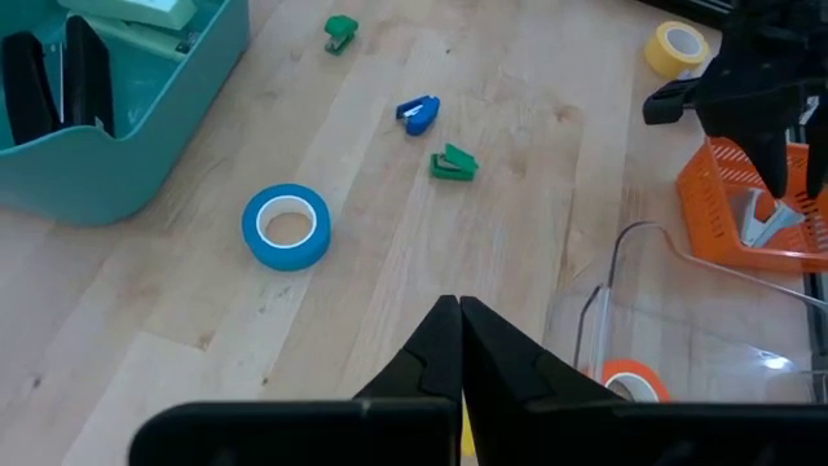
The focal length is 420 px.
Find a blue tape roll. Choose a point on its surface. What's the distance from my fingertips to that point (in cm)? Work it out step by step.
Where the fingertips would meet: pixel (456, 310), depth ≈ 11.0 cm
Blue tape roll: pixel (286, 198), depth ≈ 31.1 cm
Forward = object depth - fingertip depth = 31.1 - 11.0 = 20.1 cm
Right of the fingertips ≈ -10.7 cm
Down from the fingertips ≈ -4.8 cm
Distance = sqrt(forward^2 + right^2 + down^2) = sqrt(20.1^2 + (-10.7)^2 + (-4.8)^2) = 23.3 cm
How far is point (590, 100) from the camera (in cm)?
43.2
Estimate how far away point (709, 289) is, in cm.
36.7
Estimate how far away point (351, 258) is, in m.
0.326
